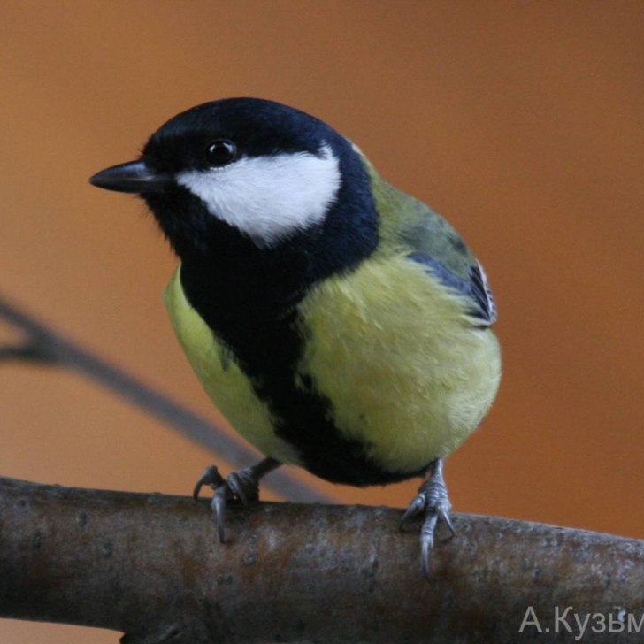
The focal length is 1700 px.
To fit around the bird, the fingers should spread 44 mm.
